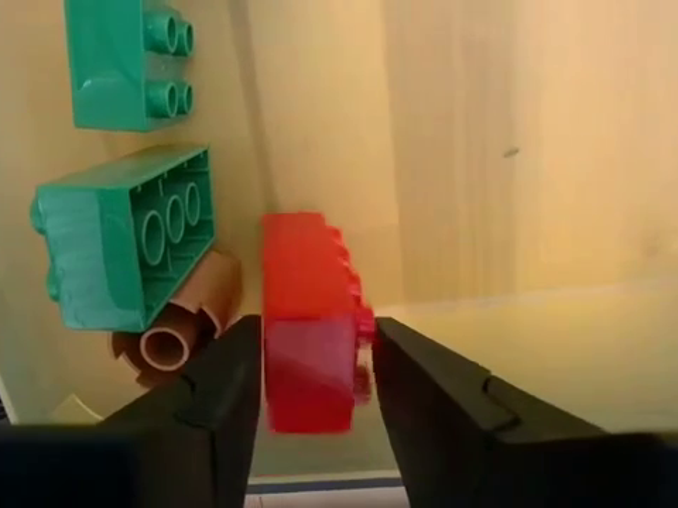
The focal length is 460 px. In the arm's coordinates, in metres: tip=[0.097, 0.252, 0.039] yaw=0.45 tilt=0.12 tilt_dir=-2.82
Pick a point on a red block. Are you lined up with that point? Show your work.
Red block: pixel (312, 295)
Where the gripper would land: (320, 333)
Gap right in the image ≈ -0.002 m
Gap up in the image ≈ 0.014 m
Image right, in the arm's axes = (cos(yaw), sin(yaw)) = (cos(0.45), sin(0.45)) = (0.900, 0.435)
Image up, in the arm's axes = (-sin(yaw), cos(yaw)) = (-0.435, 0.900)
Move = gap right × image right + gap up × image up = -0.002 × (0.900, 0.435) + 0.014 × (-0.435, 0.900) = (-0.008, 0.012) m
New position = tip + move = (0.097, 0.252) + (-0.008, 0.012) = (0.089, 0.264) m
Length of the move = √((-0.008)² + 0.012²) = 0.014 m
Lined up (within 0.02 m)? 0.014 < 0.02, so yes
